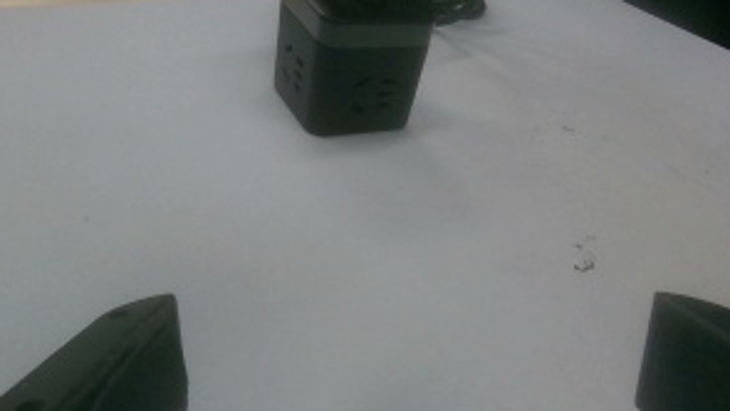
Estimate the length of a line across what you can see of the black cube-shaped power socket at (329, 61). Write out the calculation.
Real size ≈ 7.1 cm
Opposite edges: (278, 61), (421, 61)
Apparent size = 421 − 278 = 143 px
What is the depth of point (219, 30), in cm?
32.6
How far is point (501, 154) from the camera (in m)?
0.29
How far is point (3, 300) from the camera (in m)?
0.17
